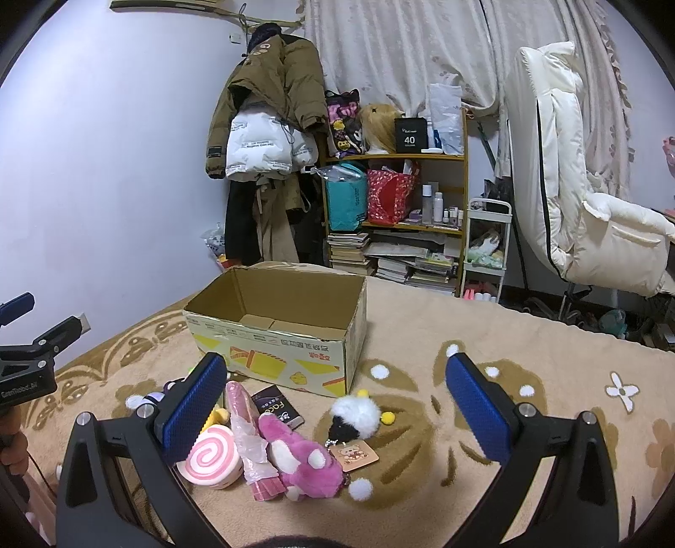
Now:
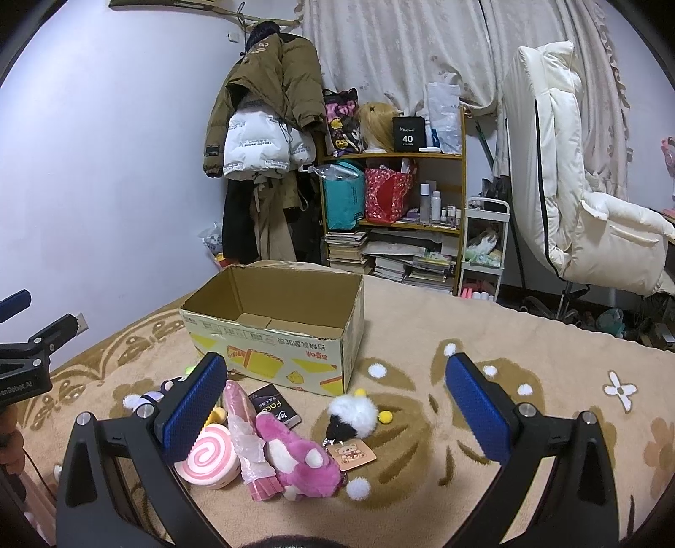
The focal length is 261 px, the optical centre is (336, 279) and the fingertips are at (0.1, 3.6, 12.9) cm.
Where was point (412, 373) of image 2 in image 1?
[415, 374]
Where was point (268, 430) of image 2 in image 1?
[270, 430]
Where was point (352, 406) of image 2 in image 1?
[355, 407]
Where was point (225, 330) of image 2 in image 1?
[228, 331]
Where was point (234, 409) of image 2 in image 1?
[237, 410]
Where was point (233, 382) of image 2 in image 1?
[236, 383]
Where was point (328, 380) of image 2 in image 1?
[330, 381]
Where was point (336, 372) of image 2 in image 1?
[339, 373]
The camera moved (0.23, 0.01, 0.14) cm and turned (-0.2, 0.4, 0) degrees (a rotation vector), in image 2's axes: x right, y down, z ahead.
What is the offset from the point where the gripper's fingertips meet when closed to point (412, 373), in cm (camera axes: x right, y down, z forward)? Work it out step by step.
Match in image 1: (415, 374)
Lens distortion: small
Corrected for the turn = (415, 374) rotated by (0.2, -0.4, 0) degrees = (413, 373)
Shift in x = 413 - 412 = 1 px, too small to triangulate
Estimated depth ~ 35.3 cm
Right of the camera ~ 11.2 cm
Down from the camera ~ 13.8 cm
Offset = (right, down, depth) - fingertips = (11.2, 13.8, 35.3) - (0.1, 3.6, 12.9) = (11.1, 10.2, 22.4) cm
Between the fingers? no
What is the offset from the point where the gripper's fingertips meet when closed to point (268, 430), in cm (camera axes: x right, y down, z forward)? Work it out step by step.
Match in image 1: (270, 430)
Lens distortion: too large to triangulate
Estimated depth ~ 23.9 cm
Right of the camera ~ -7.3 cm
Down from the camera ~ 16.1 cm
Offset = (right, down, depth) - fingertips = (-7.3, 16.1, 23.9) - (0.1, 3.6, 12.9) = (-7.4, 12.5, 11.0) cm
Between the fingers? no
